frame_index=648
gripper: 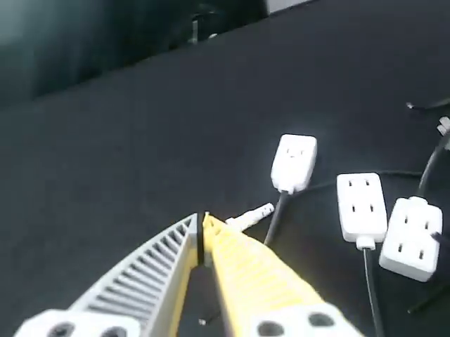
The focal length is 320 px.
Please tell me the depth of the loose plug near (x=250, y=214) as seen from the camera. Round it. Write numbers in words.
Twenty-five centimetres
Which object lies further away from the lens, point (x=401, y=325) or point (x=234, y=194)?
Point (x=234, y=194)
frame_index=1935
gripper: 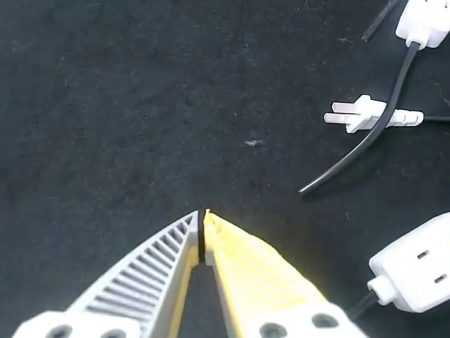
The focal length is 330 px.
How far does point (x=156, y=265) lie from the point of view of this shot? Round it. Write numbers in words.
Nine centimetres
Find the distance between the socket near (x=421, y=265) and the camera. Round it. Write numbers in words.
Fifteen centimetres
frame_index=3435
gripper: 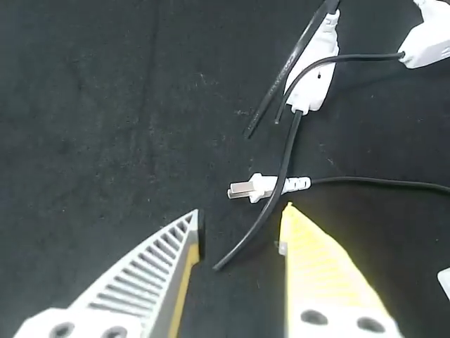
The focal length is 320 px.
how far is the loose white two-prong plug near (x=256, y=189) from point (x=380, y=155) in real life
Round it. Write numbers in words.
Nine centimetres
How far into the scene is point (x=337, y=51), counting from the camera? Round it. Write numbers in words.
Twenty-three centimetres
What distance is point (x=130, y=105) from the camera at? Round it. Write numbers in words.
Twenty-four centimetres
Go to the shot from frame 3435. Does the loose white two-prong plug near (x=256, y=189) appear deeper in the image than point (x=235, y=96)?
No
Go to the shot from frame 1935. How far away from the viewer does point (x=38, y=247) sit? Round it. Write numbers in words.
Nineteen centimetres
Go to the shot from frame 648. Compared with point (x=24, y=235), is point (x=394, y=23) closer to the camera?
No
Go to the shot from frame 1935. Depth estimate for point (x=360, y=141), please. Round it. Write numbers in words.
Nineteen centimetres
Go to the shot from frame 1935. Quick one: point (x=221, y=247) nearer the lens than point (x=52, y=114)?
Yes
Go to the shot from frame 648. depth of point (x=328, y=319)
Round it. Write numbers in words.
Seven centimetres
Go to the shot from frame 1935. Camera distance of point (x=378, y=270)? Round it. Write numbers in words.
Sixteen centimetres
